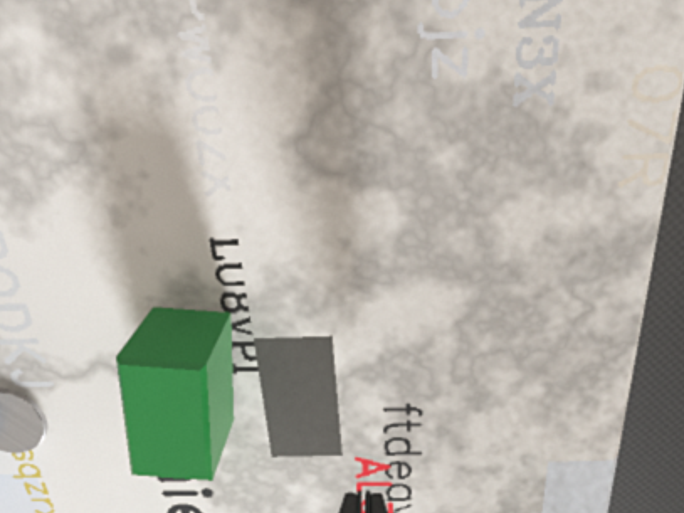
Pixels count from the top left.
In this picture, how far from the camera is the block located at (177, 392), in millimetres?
130 mm.
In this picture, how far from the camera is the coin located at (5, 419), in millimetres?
166 mm.
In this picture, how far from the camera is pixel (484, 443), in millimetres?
163 mm.
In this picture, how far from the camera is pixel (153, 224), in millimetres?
142 mm.
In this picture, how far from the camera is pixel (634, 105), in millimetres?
124 mm.
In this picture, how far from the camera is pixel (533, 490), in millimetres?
169 mm.
